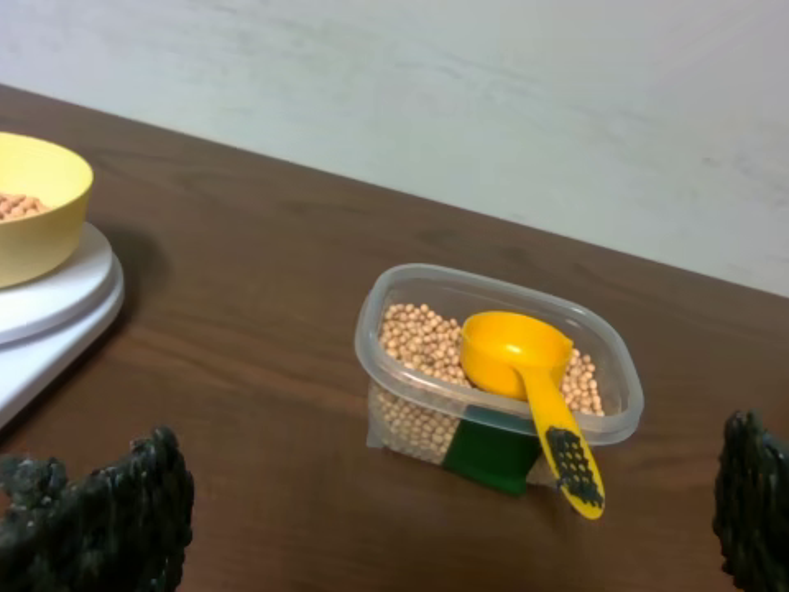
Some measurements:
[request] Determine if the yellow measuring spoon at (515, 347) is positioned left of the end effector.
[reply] no
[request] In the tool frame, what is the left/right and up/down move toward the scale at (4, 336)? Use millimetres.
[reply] 219 mm to the left and 58 mm down
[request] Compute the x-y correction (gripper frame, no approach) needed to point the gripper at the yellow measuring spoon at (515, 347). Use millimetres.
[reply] 41 mm to the right and 87 mm down
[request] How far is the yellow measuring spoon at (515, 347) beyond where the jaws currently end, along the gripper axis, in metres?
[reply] approximately 0.198 m
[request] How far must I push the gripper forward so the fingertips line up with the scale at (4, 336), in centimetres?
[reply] approximately 15.7 cm
